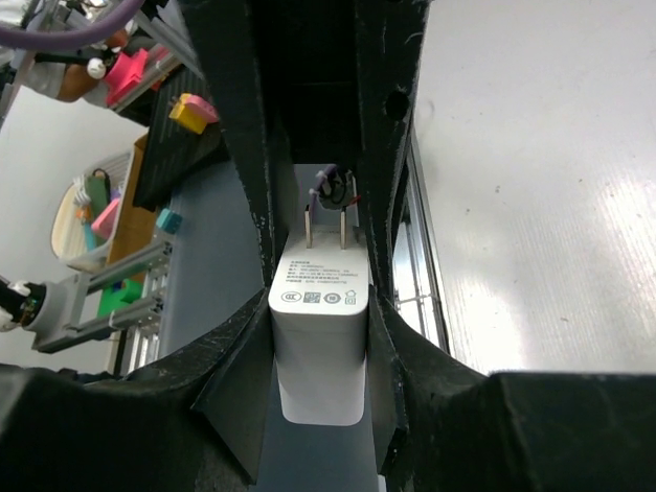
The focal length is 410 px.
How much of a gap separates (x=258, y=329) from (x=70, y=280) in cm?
100.1

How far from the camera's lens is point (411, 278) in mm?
491

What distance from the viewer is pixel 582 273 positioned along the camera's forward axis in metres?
0.388

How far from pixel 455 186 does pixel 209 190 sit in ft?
1.669

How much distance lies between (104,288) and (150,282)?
6.95 inches

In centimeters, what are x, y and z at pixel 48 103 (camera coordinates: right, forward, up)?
(-146.4, 215.9, 74.6)

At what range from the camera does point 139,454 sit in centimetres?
5.4

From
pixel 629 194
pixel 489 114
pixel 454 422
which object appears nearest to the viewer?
pixel 454 422

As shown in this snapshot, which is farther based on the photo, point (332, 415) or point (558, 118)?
point (558, 118)

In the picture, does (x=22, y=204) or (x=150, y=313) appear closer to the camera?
(x=150, y=313)

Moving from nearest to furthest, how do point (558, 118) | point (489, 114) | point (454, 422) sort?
point (454, 422) → point (558, 118) → point (489, 114)

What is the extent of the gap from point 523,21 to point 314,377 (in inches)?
23.53

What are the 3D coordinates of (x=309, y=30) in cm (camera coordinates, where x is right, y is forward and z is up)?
(-0.6, 13.3, 7.0)

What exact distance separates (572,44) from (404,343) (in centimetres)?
55.4

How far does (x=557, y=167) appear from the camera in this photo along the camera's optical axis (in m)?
0.442

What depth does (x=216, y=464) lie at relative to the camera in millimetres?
76

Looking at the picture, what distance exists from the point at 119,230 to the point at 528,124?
1.028m

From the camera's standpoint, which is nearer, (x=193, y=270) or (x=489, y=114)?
(x=489, y=114)

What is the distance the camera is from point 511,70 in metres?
0.526

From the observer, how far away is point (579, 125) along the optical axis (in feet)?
1.460

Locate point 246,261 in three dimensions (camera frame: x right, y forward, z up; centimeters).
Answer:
(-13.4, 67.8, -2.6)

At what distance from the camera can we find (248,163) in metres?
0.137

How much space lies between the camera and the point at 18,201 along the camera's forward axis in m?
1.897
